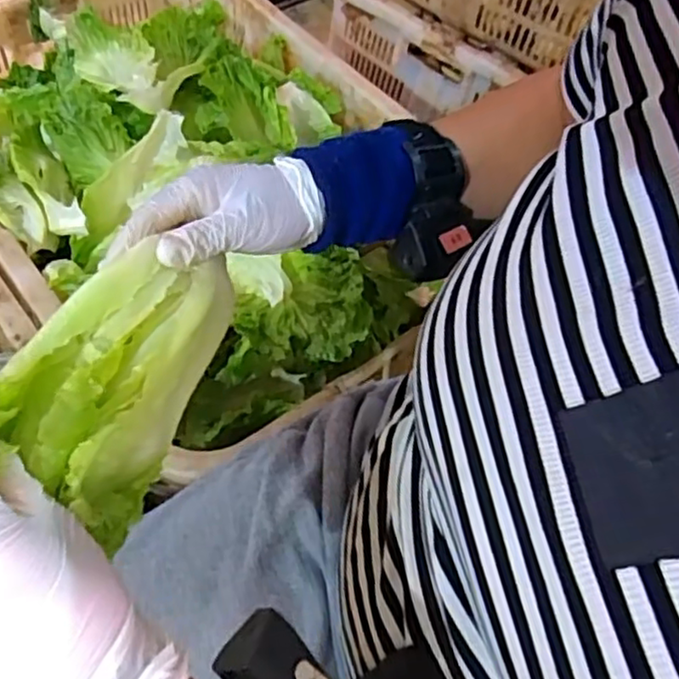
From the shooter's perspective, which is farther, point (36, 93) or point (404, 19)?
point (404, 19)

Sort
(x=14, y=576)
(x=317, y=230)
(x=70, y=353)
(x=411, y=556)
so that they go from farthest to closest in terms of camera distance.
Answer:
(x=317, y=230)
(x=411, y=556)
(x=70, y=353)
(x=14, y=576)

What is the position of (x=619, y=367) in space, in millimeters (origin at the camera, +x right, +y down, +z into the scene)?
(89, 7, 236)

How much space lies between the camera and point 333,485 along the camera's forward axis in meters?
0.47

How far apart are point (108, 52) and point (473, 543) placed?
695 millimetres

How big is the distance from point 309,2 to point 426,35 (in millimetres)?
703

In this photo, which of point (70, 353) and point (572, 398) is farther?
point (70, 353)

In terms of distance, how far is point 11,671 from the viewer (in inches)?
8.91

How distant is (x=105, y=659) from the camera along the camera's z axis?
236 millimetres

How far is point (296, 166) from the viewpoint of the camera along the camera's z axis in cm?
39.0

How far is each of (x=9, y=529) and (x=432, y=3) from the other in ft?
2.88

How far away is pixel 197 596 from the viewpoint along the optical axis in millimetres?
441

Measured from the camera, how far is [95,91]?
680mm

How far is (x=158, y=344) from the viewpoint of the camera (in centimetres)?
32.6

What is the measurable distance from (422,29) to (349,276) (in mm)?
486

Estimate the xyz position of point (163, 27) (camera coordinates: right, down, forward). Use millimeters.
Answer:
(-214, -380, 750)

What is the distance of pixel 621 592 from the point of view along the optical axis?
221 mm

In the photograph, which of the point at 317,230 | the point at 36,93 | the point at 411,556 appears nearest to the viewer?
the point at 411,556

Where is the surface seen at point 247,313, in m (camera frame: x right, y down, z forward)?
(-0.084, -0.025, 0.591)

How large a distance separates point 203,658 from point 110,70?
60.9cm

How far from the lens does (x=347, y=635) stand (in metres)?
0.40

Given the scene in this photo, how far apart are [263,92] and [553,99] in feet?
1.35

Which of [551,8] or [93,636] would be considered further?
[551,8]
